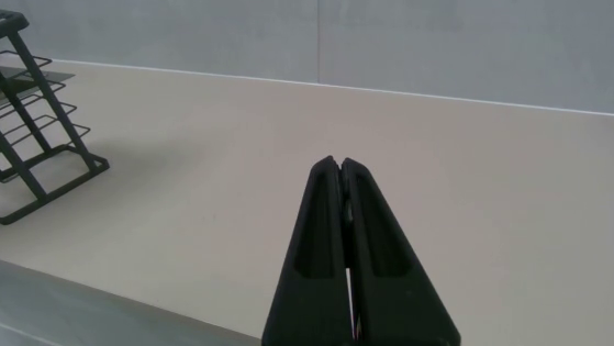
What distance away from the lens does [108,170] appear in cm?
51.6

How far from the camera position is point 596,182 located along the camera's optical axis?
1.412 ft

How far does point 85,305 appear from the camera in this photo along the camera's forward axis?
40.5 centimetres

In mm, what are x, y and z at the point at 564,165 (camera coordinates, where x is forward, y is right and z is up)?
(458, 337, 10)

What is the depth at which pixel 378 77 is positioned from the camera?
73.2cm

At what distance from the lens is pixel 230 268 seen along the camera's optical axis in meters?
0.366

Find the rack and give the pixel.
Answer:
(20, 112)

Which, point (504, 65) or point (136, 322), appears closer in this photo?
point (136, 322)

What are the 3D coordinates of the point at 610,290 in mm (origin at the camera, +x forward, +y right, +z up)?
(320, 281, -109)

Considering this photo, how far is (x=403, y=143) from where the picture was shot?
514 millimetres

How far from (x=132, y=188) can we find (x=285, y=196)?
0.209 meters

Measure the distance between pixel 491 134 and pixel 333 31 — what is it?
37.2cm

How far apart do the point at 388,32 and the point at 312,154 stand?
0.332m

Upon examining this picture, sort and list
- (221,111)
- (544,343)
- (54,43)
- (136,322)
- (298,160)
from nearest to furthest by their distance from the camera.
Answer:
1. (544,343)
2. (136,322)
3. (298,160)
4. (221,111)
5. (54,43)

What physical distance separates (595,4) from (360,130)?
423 millimetres

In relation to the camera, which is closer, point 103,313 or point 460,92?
point 103,313

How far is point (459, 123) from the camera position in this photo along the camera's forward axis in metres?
0.545

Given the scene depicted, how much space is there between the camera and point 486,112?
566 millimetres
